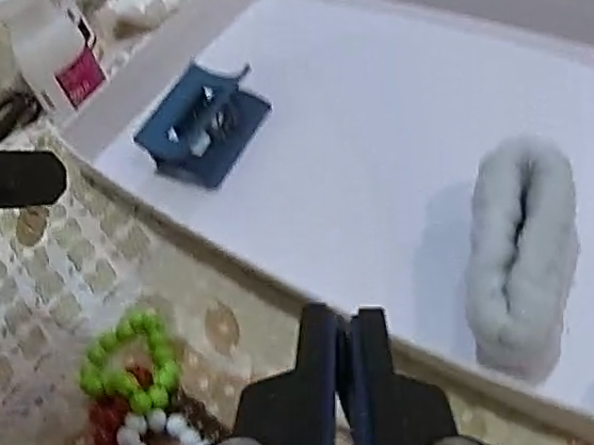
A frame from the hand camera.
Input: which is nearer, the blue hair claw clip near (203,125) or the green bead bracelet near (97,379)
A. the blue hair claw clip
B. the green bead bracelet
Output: B. the green bead bracelet
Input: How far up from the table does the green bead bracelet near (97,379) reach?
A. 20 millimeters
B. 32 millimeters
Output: A. 20 millimeters
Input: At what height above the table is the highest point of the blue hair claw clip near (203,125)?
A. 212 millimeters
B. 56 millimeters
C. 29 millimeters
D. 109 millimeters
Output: C. 29 millimeters
